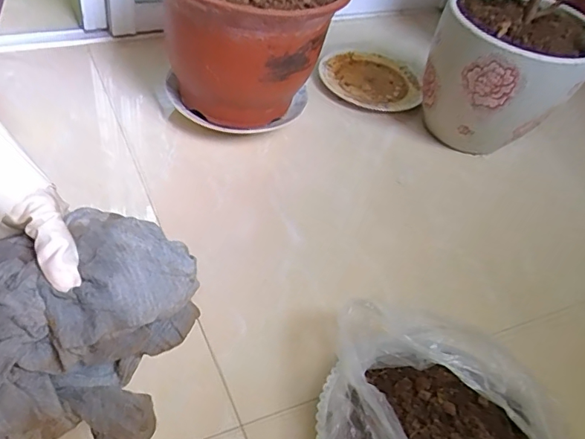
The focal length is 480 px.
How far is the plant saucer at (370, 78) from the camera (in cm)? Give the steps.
Edge pixels: (318, 73), (422, 92)
Actual size ≈ 21.7 cm
Size in pixels = √((422 - 318)² + (92 - 73)²) = 106 px
Distance = focal length × actual size / size in pixels = 480 × 21.7 / 106 = 98.3 cm
